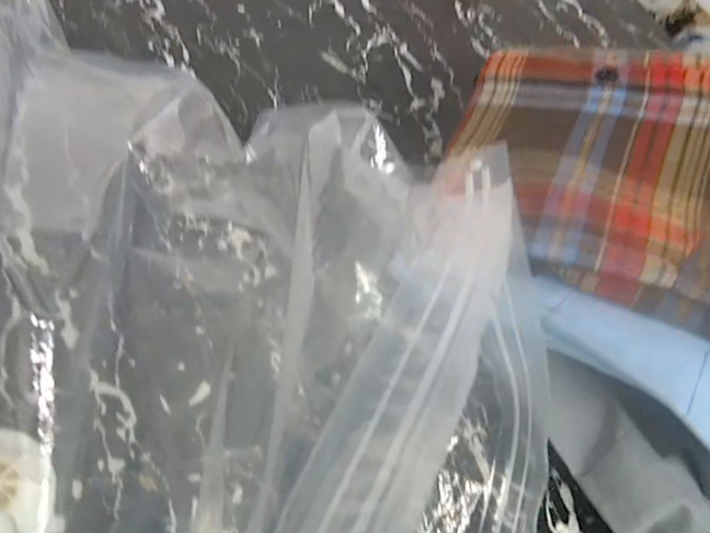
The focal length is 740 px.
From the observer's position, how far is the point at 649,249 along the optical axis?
0.389 metres

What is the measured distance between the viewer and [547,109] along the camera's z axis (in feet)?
1.486

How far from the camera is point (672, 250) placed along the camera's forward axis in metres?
0.390

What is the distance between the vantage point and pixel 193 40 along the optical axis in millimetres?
540

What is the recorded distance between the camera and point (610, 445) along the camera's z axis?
16.73 inches

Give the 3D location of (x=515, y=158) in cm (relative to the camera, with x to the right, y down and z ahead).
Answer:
(8.9, -6.0, 43.0)

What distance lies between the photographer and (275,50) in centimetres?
56.7

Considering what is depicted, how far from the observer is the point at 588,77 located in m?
0.467

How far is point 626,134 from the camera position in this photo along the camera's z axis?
17.04 inches

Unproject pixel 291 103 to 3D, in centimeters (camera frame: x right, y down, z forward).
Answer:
(-5.0, -11.6, 54.4)

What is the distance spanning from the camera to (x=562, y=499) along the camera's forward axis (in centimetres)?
44.5
